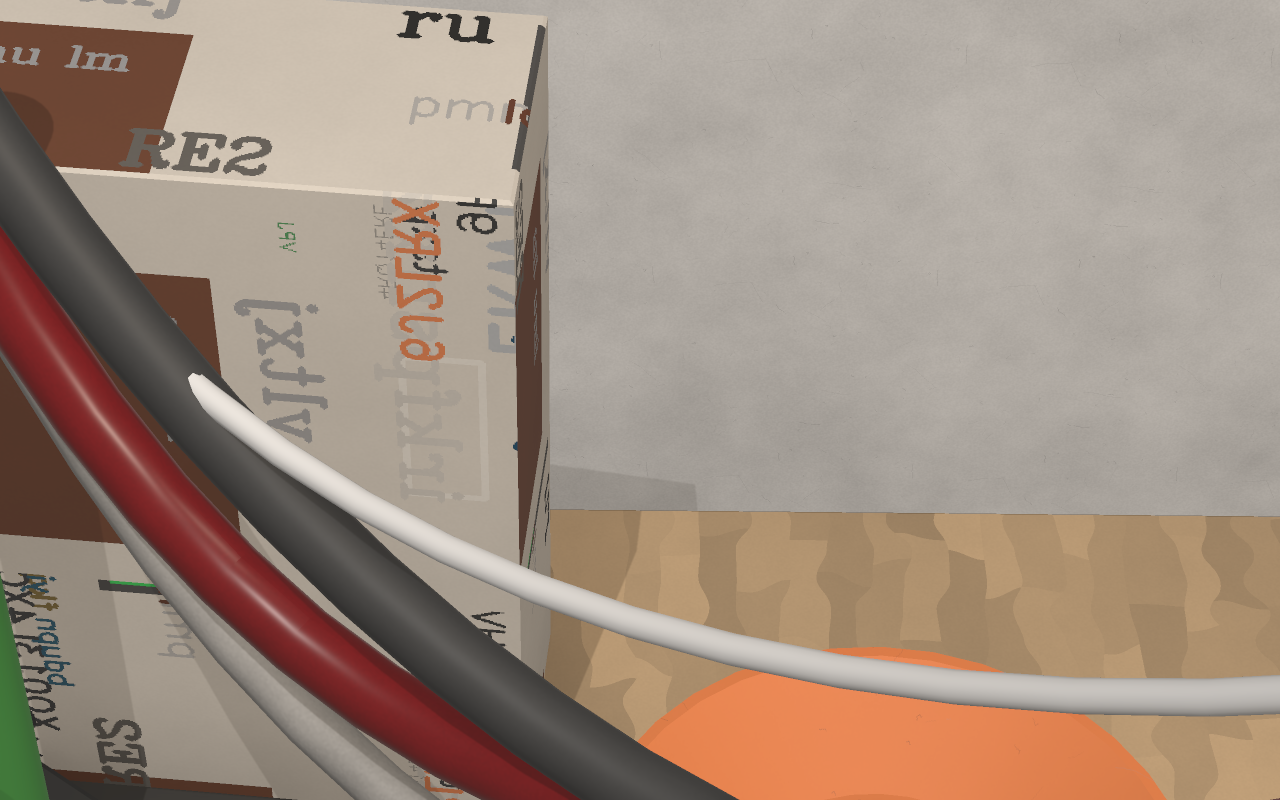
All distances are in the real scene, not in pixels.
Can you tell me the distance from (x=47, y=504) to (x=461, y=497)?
0.099 meters

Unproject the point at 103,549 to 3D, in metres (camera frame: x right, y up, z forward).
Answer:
(-0.127, -0.035, 0.670)

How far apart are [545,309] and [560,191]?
19.7cm

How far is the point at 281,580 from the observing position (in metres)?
0.507

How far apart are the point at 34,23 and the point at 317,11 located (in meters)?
0.062

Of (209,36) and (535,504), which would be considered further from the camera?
(535,504)

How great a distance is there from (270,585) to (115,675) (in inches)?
8.36

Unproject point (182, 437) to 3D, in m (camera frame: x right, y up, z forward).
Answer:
(-0.077, -0.006, 0.478)

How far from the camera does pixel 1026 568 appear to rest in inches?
31.38

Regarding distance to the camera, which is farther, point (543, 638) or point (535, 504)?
point (543, 638)

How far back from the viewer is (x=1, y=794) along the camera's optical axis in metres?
0.625

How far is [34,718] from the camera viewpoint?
2.362ft

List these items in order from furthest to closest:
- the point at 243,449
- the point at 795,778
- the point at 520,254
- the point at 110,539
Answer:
the point at 795,778 > the point at 110,539 > the point at 520,254 > the point at 243,449

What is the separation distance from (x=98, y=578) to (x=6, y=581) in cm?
2.3

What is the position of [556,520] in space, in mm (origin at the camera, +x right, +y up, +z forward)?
(-24, -34, 806)

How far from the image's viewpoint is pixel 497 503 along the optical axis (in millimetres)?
646

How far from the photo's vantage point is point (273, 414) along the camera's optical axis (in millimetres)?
631

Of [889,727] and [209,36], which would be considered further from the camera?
[889,727]

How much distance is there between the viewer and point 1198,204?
0.875 meters

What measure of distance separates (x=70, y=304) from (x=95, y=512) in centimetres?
19.4

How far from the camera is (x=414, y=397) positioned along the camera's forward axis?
0.623 m

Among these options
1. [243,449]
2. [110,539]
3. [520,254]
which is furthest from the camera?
[110,539]

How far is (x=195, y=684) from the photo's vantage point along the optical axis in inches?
27.71
